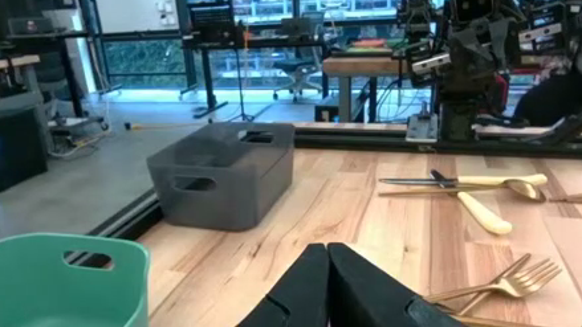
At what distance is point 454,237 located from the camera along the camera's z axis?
1.526 feet

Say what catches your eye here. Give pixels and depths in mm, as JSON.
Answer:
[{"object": "table", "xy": [566, 244], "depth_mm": 439}]

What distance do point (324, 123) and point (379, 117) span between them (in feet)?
7.51

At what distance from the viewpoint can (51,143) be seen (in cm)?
350.8

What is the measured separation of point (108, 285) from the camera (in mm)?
331

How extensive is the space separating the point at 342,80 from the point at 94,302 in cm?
186.2

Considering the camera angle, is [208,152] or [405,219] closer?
[405,219]

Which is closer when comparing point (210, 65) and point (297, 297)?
point (297, 297)

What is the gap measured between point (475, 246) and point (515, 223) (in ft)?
0.27

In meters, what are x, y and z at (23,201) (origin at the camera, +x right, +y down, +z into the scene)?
(-1.758, 0.253, 2.767)

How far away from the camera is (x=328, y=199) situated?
0.58m

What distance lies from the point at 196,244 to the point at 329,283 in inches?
16.36

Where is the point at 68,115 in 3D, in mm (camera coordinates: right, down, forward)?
(-2250, -480, 4324)

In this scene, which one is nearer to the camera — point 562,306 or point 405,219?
point 562,306

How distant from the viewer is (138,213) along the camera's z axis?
519 mm

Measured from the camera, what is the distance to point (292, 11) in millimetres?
4244

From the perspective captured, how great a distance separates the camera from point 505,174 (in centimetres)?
62.5

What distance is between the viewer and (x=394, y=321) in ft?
0.21
